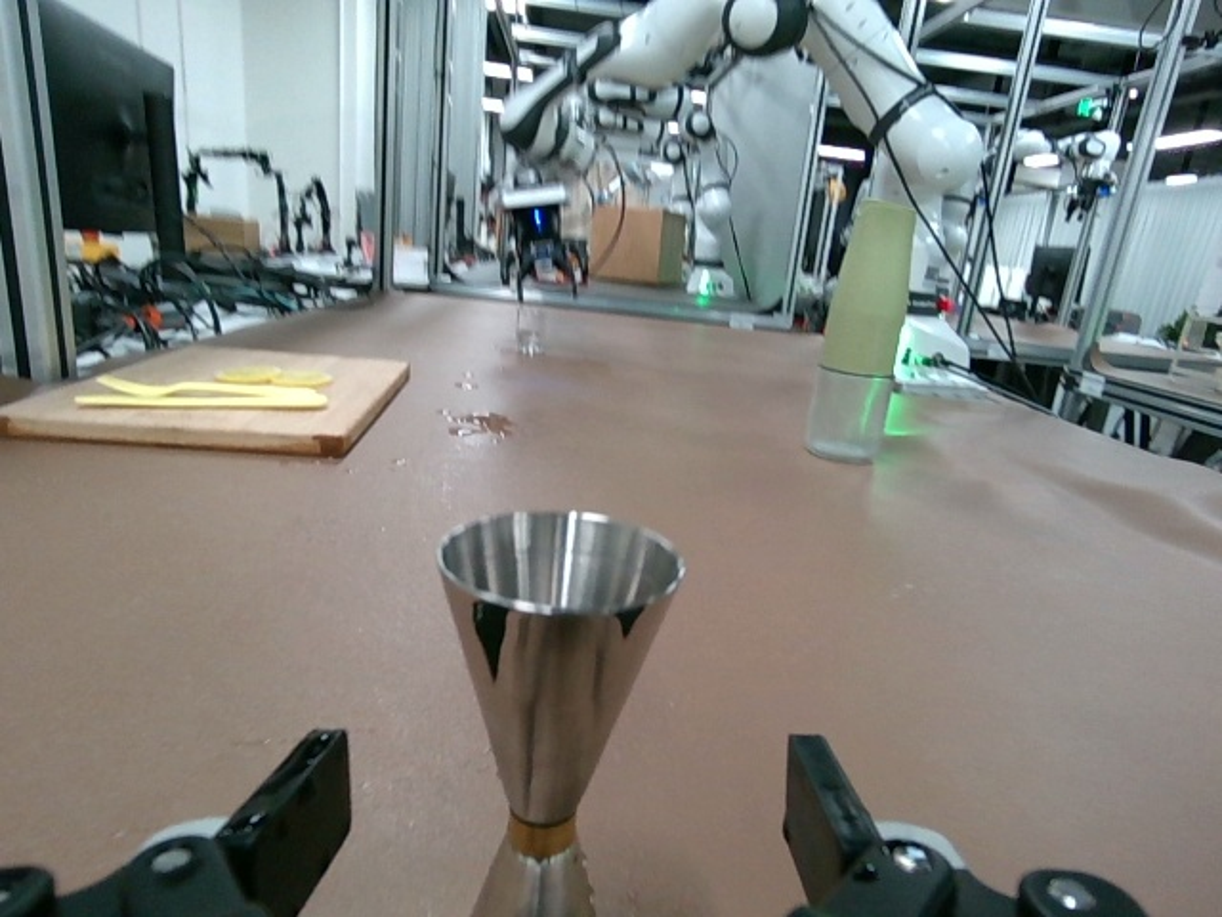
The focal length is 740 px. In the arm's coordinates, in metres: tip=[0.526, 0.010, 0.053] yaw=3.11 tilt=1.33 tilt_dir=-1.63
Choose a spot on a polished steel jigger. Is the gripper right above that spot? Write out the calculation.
Polished steel jigger: pixel (592, 574)
Spot straight below the gripper: (571, 746)
Gap right in the picture: about 0.002 m
Gap up in the picture: about 0.003 m
Picture right, in the arm's axes = (cos(yaw), sin(yaw)) = (cos(3.11), sin(3.11)) = (-1.000, 0.032)
Picture up, in the arm's axes = (-sin(yaw), cos(yaw)) = (-0.032, -1.000)
Move = gap right * picture right + gap up * picture up = 0.002 * (-1.000, 0.032) + 0.003 * (-0.032, -1.000) = (-0.002, -0.003) m
Target = tip + move = (0.526, 0.010) + (-0.002, -0.003) = (0.524, 0.007) m
Length of the move = sqrt((-0.002)^2 + (-0.003)^2) = 0.004 m
Lined up (within 0.02 m)? 0.004 < 0.02, so yes
